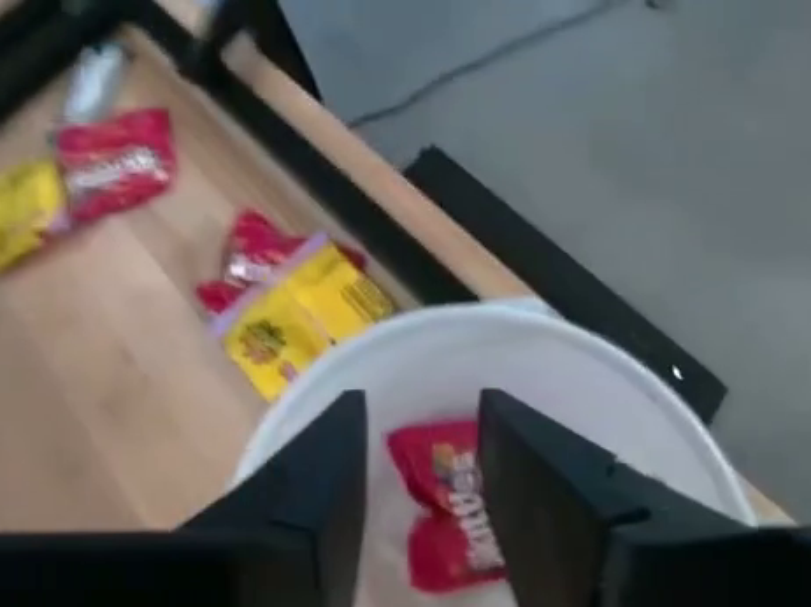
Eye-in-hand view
how far to the red sweet at column 116, row 158 from the fingertips
About 32.8 cm.
In the image from the wrist camera, what shift lines the gripper up on the red candy at column 457, row 562?
Right 2.3 cm / down 12.1 cm.
What is the depth value of the red candy at column 457, row 562?
About 23.3 cm.
